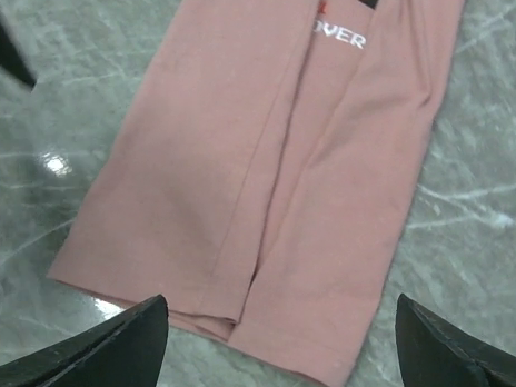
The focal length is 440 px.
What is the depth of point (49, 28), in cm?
38.7
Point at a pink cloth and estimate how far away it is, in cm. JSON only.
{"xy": [249, 198], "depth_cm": 35.7}
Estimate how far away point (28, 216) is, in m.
0.343
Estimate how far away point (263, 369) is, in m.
0.324
